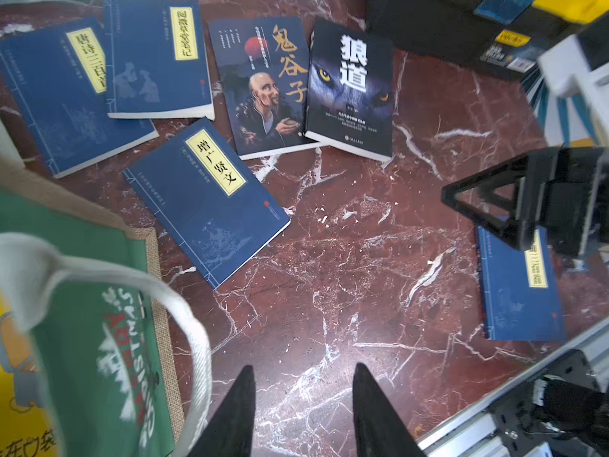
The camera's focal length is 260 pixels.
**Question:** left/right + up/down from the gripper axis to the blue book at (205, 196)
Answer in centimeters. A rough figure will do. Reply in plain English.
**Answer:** To line the gripper up with the blue book at (205, 196) in its own frame, it should move 13 centimeters to the left and 3 centimeters down.

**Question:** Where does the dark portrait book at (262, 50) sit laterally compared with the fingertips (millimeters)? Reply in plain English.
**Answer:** The left/right gap between the gripper fingers and the dark portrait book at (262, 50) measures 63 millimeters to the left.

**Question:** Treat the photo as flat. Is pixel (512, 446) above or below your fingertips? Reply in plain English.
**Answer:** In the photo, pixel (512, 446) is below the fingertips.

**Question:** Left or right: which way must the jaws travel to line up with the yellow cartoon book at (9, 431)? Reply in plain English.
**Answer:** With the gripper as reference, the yellow cartoon book at (9, 431) sits to the left.

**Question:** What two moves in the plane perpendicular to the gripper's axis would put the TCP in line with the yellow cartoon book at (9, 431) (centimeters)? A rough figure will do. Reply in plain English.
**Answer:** The in-plane displacement from the gripper axis to the yellow cartoon book at (9, 431) amounts to 26 centimeters to the left and 17 centimeters down.

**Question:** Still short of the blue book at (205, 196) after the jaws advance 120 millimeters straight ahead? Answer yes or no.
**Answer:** yes

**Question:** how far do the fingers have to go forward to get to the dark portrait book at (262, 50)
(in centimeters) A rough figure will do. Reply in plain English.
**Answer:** In the pointing direction, the distance still to close between the jaws and the dark portrait book at (262, 50) is 41 centimeters.

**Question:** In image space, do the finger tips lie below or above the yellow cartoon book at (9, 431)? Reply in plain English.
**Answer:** The finger tips appear above the yellow cartoon book at (9, 431) in the shot.

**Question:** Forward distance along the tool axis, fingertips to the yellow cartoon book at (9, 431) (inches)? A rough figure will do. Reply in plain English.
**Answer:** Projected onto the approach axis, the distance from the fingertips to the yellow cartoon book at (9, 431) comes to 3 inches.

